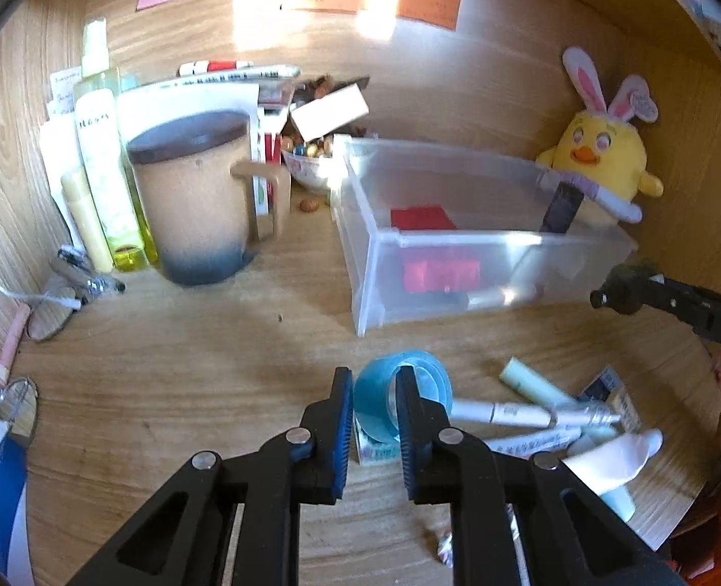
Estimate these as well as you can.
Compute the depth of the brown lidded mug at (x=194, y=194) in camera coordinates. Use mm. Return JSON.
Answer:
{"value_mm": 162}
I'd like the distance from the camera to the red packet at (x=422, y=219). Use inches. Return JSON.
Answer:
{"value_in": 11.2}
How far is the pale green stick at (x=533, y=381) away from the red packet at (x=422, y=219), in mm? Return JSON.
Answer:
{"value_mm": 179}
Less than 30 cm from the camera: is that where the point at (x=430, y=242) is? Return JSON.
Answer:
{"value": true}
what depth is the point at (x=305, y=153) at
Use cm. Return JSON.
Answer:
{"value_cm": 28.3}
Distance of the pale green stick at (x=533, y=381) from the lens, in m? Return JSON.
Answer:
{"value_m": 0.167}
